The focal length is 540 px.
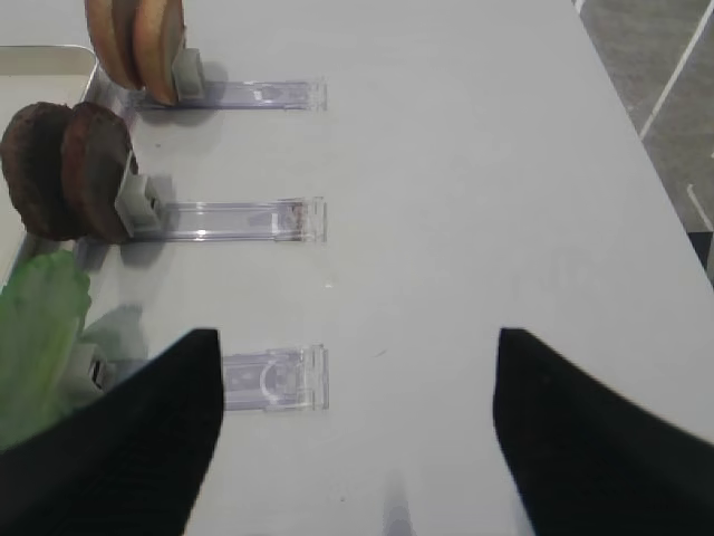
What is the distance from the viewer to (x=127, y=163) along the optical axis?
1.220 ft

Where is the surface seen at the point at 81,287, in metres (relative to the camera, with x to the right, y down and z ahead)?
(-0.162, 0.022, 0.320)

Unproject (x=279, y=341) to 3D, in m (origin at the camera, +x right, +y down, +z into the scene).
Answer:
(-0.052, 0.058, 0.351)

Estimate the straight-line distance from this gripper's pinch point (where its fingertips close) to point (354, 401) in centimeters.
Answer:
21.6

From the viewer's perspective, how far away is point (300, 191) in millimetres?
428

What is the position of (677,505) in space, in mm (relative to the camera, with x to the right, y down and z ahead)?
(33, 27, 57)

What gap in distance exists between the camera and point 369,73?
1.708 ft

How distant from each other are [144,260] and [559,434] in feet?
1.148

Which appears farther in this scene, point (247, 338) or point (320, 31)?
point (320, 31)

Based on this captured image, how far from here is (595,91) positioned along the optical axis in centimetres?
51.3

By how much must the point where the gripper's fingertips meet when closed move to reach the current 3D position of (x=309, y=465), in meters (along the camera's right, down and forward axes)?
(-0.028, 0.095, 0.184)

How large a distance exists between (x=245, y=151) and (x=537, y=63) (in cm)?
29.8

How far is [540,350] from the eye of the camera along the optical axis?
0.106 metres

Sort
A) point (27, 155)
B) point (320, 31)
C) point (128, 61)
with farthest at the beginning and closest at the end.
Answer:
point (320, 31), point (128, 61), point (27, 155)

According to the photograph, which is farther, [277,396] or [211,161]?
[211,161]

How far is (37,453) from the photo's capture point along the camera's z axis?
71 millimetres

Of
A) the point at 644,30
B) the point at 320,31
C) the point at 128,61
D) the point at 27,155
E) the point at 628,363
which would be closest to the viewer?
the point at 27,155

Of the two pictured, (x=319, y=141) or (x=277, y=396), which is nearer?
(x=277, y=396)

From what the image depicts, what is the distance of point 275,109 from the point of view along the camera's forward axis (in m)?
0.486

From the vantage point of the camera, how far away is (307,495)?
297 mm

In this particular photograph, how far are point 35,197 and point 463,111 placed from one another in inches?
13.49

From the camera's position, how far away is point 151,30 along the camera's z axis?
0.410 metres

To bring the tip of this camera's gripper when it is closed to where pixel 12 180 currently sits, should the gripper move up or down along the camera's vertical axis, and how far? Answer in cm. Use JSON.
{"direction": "up", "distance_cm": 6.7}

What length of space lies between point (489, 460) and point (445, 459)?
0.025 metres

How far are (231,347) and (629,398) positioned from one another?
248 millimetres

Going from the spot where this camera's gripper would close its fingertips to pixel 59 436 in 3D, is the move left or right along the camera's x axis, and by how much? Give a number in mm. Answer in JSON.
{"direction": "left", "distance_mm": 41}

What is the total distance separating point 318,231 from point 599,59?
0.350 meters
